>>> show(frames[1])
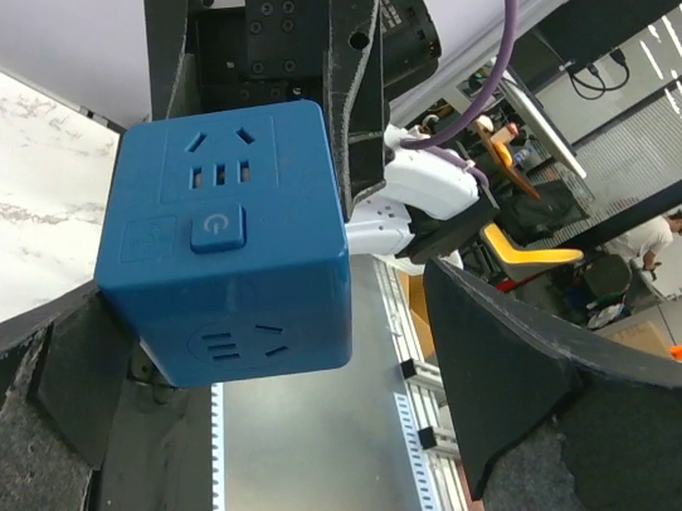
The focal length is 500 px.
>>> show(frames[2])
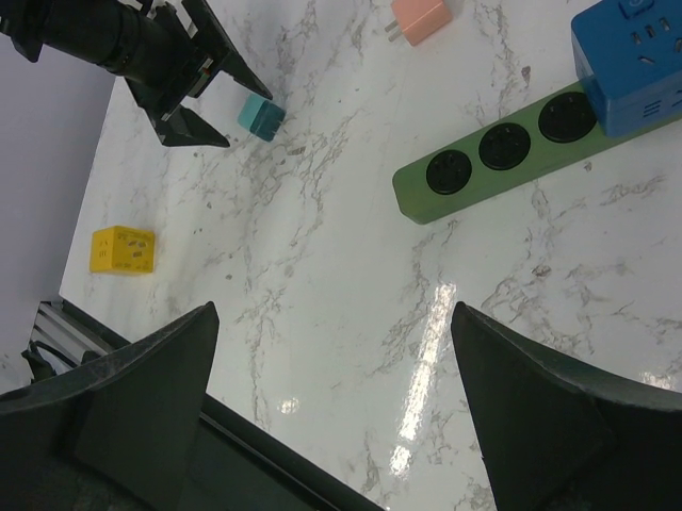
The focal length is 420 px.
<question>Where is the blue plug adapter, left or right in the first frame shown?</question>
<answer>Left</answer>
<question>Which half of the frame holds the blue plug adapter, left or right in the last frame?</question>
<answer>Right</answer>
